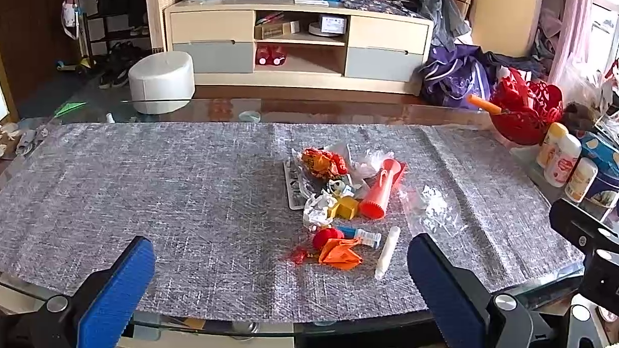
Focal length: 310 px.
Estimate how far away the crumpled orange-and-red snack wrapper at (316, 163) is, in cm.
45.6
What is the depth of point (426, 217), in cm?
41.2
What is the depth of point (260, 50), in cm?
176.3
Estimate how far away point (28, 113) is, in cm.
146.2
